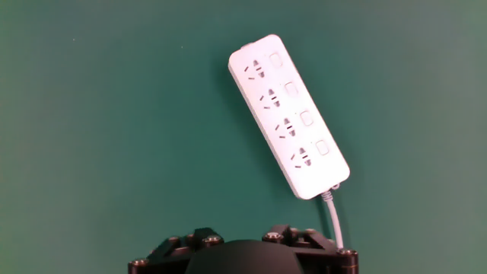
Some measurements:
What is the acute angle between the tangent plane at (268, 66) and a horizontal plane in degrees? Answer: 2
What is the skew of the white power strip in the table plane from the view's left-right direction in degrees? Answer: 62
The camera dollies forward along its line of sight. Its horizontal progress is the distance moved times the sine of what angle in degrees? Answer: 7
